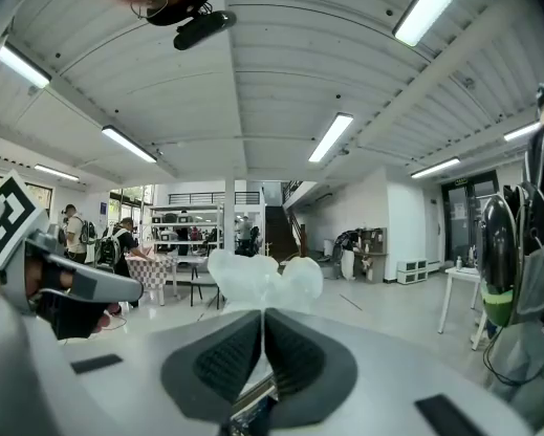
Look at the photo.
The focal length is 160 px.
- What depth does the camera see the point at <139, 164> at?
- 307 centimeters.
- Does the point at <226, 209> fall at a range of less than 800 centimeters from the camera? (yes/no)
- Yes.
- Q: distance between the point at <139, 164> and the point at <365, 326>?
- 535 centimeters.
